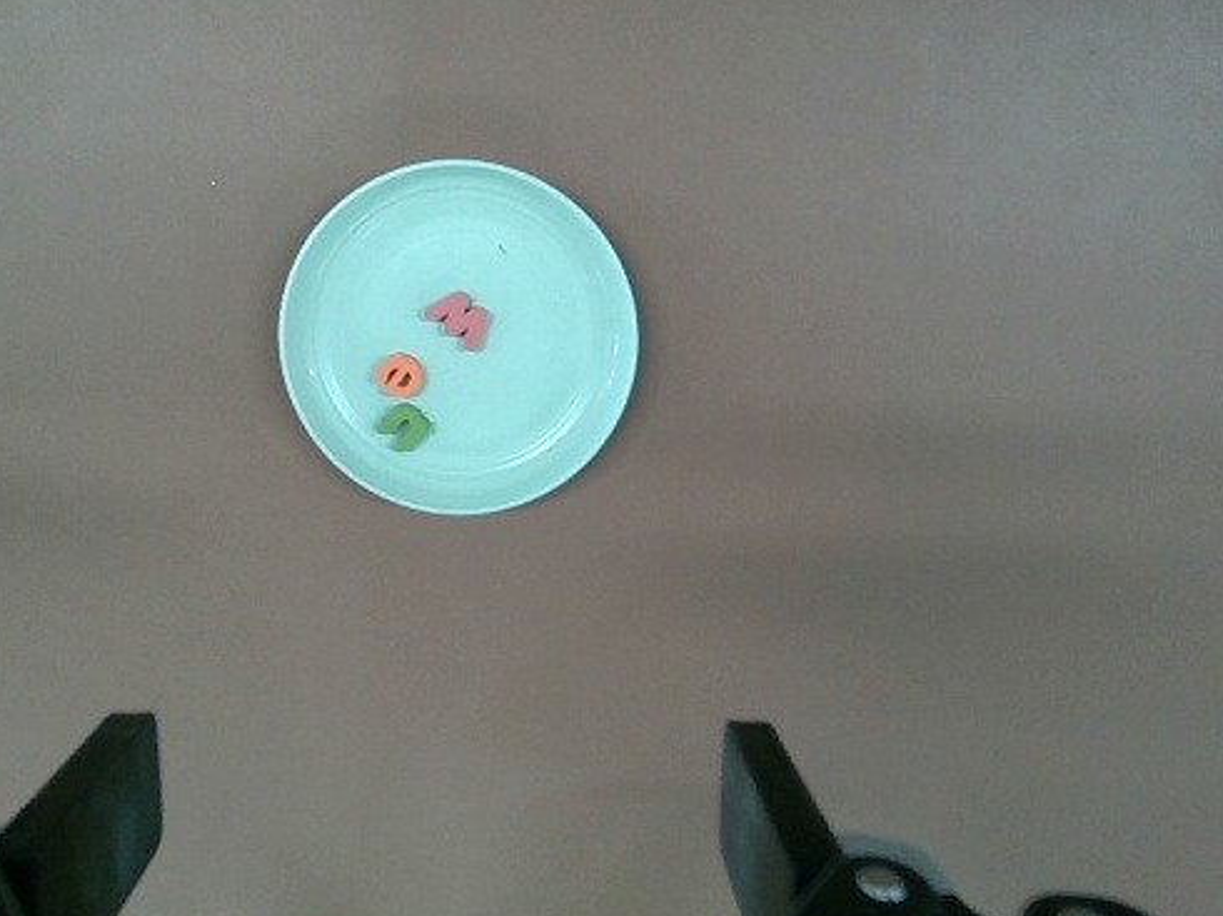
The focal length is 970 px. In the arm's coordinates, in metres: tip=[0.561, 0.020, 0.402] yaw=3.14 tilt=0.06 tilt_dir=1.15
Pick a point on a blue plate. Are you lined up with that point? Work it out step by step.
Blue plate: at (520, 410)
Spot straight below the gripper: (505, 373)
Error right in the picture: about 0.008 m
Error up in the picture: about -0.022 m
Picture right, in the arm's axes = (cos(yaw), sin(yaw)) = (cos(3.14), sin(3.14)) = (-1.000, 0.002)
Picture up, in the arm's axes = (-sin(yaw), cos(yaw)) = (-0.002, -1.000)
Move = error right * picture right + error up * picture up = 0.008 * (-1.000, 0.002) + (-0.022) * (-0.002, -1.000) = (-0.008, 0.022) m
Goal = tip + move = (0.561, 0.020) + (-0.008, 0.022) = (0.553, 0.042) m
Length of the move = sqrt((-0.008)^2 + 0.022^2) = 0.023 m
Lined up (within 0.02 m)? 0.023 >= 0.02, so no
